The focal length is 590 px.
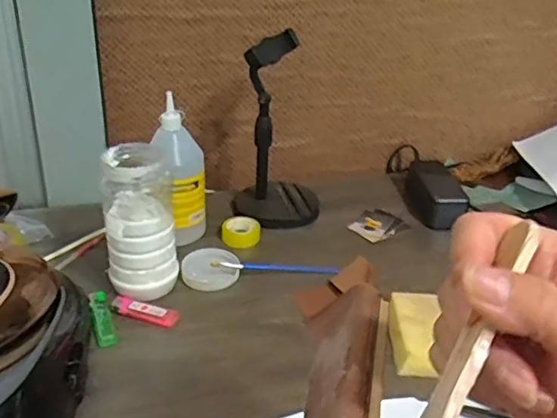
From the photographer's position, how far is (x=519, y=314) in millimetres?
202

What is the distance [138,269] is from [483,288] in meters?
0.50

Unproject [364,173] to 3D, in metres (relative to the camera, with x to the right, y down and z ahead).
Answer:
(0.144, -0.059, 0.982)

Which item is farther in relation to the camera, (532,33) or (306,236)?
(532,33)

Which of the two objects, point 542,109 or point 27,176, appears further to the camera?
point 542,109

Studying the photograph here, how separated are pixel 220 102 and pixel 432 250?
380mm

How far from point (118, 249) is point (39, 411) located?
19.8 centimetres

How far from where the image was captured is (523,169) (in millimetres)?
933

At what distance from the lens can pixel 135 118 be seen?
2.883ft

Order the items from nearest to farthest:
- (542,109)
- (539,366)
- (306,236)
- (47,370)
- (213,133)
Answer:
(539,366)
(47,370)
(306,236)
(213,133)
(542,109)

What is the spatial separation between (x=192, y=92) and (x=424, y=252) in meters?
0.41

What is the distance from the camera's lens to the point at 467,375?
0.21 metres

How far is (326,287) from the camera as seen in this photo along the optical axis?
2.287 feet

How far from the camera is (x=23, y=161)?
0.83m

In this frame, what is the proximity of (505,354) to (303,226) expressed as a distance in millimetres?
624

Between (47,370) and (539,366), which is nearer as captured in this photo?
(539,366)

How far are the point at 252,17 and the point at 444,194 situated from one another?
374 millimetres

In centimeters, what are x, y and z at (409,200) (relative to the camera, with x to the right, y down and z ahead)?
(19.4, -1.3, 86.9)

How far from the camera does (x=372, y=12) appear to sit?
0.87 metres

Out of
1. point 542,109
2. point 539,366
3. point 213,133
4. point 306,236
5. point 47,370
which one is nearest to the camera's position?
point 539,366

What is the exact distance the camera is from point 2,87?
78.3 centimetres

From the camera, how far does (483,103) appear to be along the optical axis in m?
0.98

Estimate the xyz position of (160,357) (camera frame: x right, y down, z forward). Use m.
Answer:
(-0.122, 0.153, 0.602)
